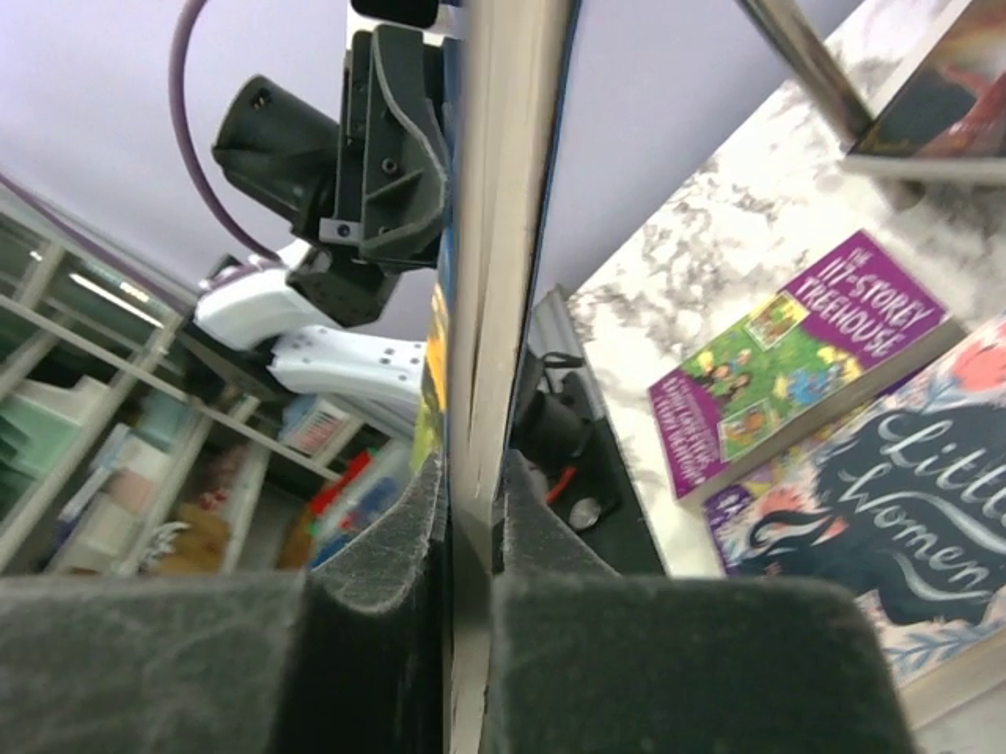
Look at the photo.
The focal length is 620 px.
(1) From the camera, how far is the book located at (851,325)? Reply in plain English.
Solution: The estimated depth of the book located at (851,325) from the camera is 0.390 meters.
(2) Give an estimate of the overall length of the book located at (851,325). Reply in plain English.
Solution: Physically, the book located at (851,325) is about 0.195 meters in length.
